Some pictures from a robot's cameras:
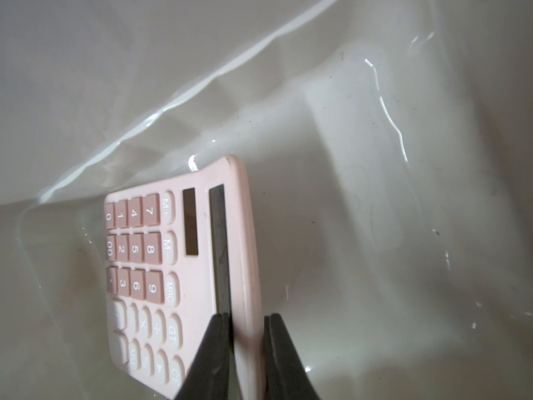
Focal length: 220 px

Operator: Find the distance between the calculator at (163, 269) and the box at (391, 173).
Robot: roughly 14.2 cm
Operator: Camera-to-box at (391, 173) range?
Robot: It's about 13.2 cm away.
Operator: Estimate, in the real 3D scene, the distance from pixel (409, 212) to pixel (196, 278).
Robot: That's roughly 12.2 cm.
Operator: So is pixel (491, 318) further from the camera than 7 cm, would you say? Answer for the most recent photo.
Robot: yes
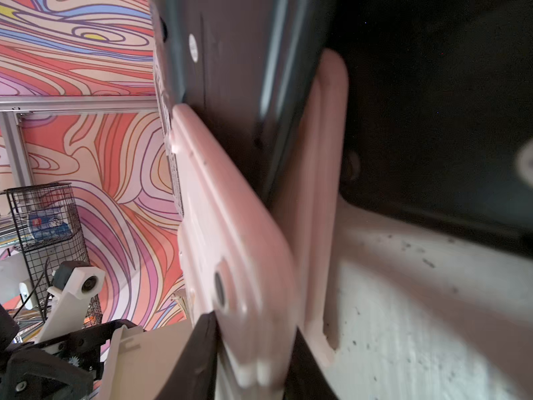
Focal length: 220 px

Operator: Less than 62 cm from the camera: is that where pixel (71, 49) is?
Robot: yes
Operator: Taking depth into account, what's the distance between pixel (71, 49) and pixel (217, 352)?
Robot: Just about 54.8 cm.
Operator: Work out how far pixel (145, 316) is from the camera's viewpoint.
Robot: Close to 68.2 cm.
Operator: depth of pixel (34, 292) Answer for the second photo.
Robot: The depth is 41.7 cm.
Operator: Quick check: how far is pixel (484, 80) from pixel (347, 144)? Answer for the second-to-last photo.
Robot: They're about 6.8 cm apart.
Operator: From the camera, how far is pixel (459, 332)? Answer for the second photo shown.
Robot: 7.6 cm from the camera.
